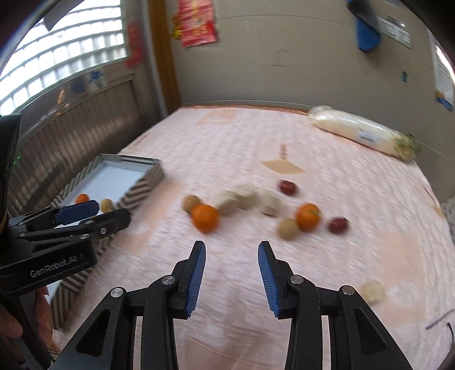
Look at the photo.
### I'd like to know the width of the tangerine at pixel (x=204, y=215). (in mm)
31

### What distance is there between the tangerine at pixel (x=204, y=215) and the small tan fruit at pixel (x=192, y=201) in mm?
34

